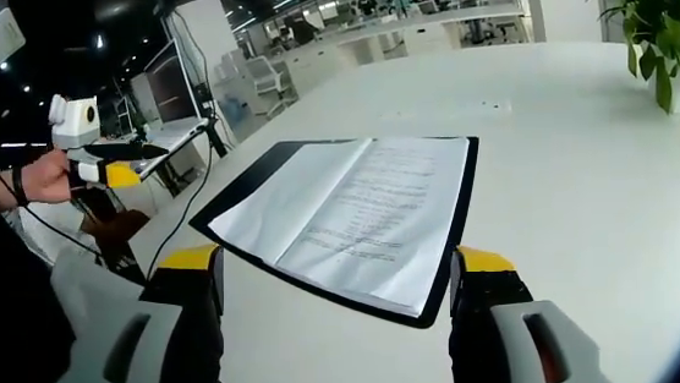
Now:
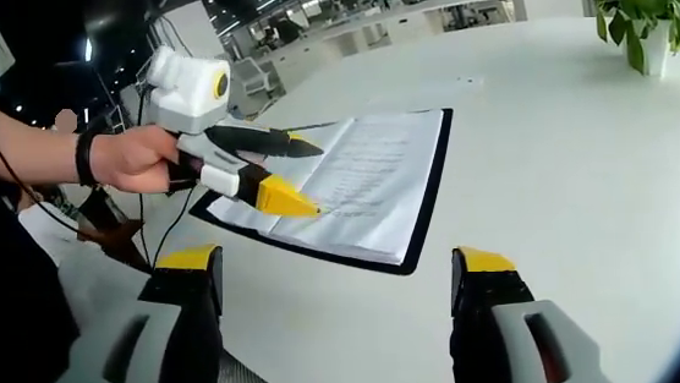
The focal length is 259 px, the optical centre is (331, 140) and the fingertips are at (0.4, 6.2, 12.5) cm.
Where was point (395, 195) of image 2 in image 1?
[416, 239]
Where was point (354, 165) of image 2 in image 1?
[371, 196]
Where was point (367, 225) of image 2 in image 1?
[385, 271]
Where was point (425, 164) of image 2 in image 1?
[449, 203]
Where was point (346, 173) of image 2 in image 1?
[363, 204]
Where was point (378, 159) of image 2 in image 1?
[398, 191]
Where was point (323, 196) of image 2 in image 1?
[336, 229]
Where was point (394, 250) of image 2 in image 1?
[413, 303]
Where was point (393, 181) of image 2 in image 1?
[414, 221]
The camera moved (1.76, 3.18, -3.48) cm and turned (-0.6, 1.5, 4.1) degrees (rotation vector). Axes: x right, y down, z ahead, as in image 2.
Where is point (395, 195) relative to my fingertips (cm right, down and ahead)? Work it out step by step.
Same point in image 1: (416, 239)
Lens distortion: too large to triangulate
Depth by eye ≈ 29.9 cm
Right of the camera ≈ 7.7 cm
Down from the camera ≈ 6.6 cm
Offset = (right, down, depth) − fingertips = (7.7, 6.6, 29.9) − (0.4, 6.2, 12.5) = (7.3, 0.4, 17.4) cm
Is that point where the fingertips would close? no
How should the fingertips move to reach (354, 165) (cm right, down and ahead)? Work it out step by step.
Same point in image 1: (371, 196)
Lens distortion: small
With the camera's turn undone = (371, 196) rotated by (0.6, -1.5, -4.1) degrees = (368, 190)
Parallax in y = 190 − 165 = 25 px
Pixels from centre = 190 − 140 = 50 px
Depth = (focal length × move down − pixels from centre × move ahead) ÷ parallax = (259 × 3.18 − 50 × (-3.48)) ÷ 25 = (823.62 − (-174)) ÷ 25 = 997.62 ÷ 25 = 39.9 cm
Right of the camera = (x − centre x) × depth ÷ focal length = (354 − 331) × 39.9 ÷ 259 = 3.5 cm
Down from the camera = (y − centre y) × depth ÷ focal length = (165 − 140) × 39.9 ÷ 259 = 3.9 cm
Offset = (right, down, depth) − fingertips = (3.5, 3.9, 39.9) − (0.4, 6.2, 12.5) = (3.1, -2.3, 27.4) cm
Is that point where the fingertips would close? no
